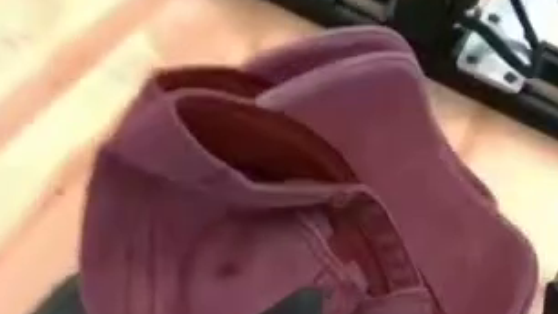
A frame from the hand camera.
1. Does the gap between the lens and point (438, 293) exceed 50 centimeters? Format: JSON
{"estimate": false}
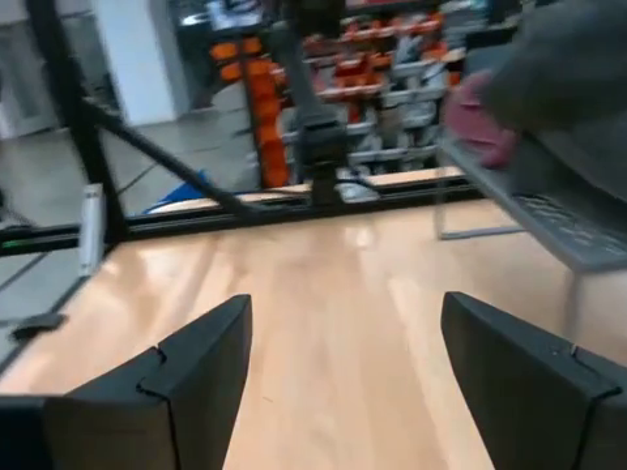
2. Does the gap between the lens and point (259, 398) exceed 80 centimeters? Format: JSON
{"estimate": false}
